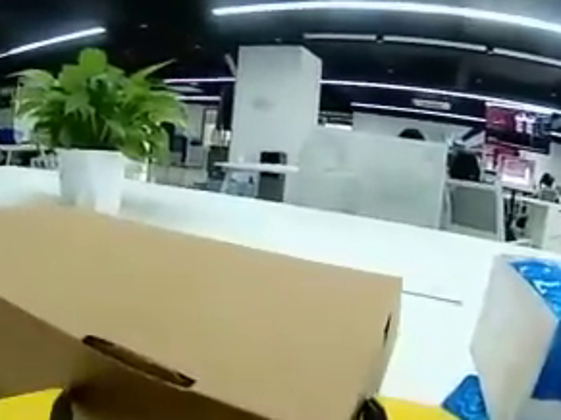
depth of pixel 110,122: 71.3 centimeters
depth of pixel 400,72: 558.1 centimeters
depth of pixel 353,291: 17.9 centimeters
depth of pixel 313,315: 14.7 centimeters
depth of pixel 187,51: 538.8 centimeters
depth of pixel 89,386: 10.5 centimeters
